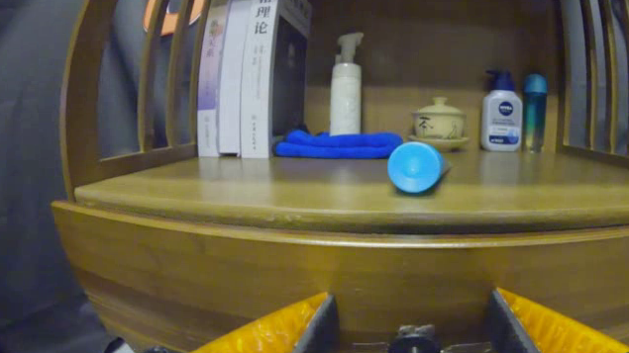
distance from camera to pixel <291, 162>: 32 centimeters
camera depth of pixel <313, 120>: 49 centimeters
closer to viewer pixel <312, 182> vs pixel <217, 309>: pixel <217, 309>
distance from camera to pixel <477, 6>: 39 centimeters
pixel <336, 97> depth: 43 centimeters
